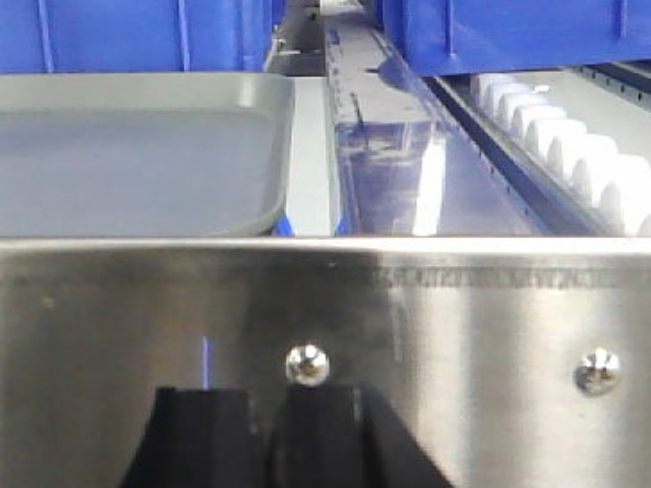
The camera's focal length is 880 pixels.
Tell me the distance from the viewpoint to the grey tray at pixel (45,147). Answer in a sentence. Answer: Its depth is about 336 mm.
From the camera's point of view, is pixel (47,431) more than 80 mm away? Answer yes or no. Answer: Yes.
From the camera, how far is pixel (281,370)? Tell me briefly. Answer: Approximately 182 mm.
